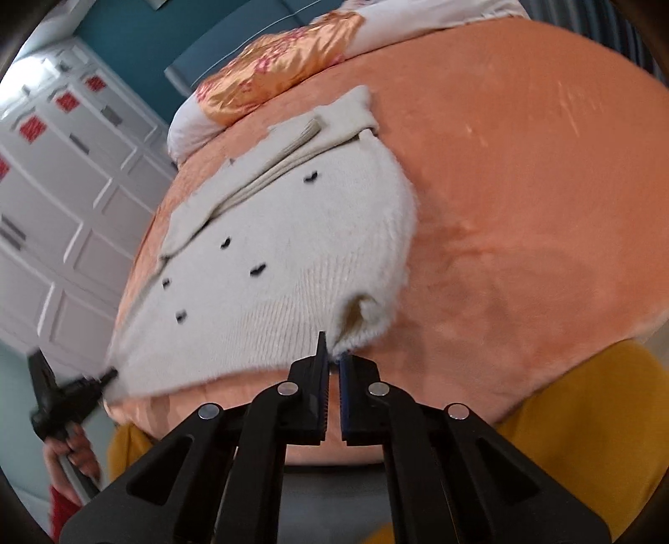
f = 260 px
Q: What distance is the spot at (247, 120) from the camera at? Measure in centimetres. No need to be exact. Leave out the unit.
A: 80
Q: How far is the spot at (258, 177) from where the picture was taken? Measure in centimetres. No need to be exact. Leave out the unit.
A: 38
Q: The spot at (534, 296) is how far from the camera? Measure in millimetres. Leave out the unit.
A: 133
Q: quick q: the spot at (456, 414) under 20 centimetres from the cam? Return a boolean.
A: true
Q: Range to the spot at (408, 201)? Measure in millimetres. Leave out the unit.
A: 189
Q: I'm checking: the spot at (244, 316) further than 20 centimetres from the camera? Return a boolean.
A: true
